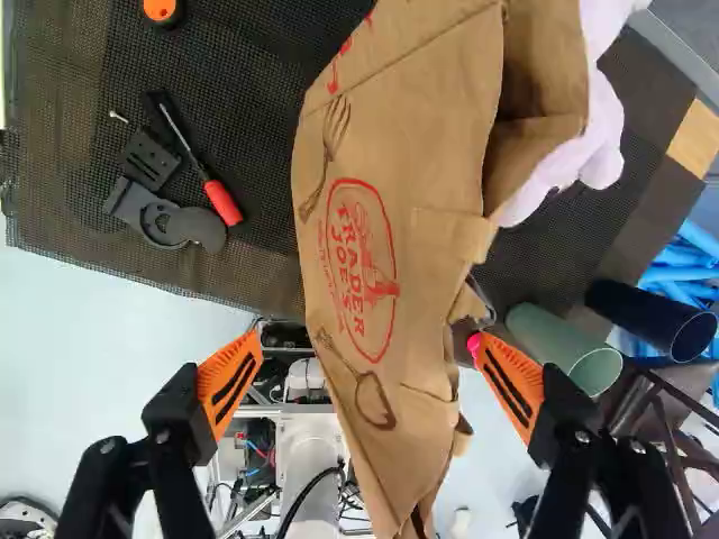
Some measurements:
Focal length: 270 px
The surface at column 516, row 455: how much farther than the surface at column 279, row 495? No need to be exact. ~94 centimetres
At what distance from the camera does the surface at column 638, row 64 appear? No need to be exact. ~40 centimetres
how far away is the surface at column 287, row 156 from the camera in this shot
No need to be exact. ~38 centimetres
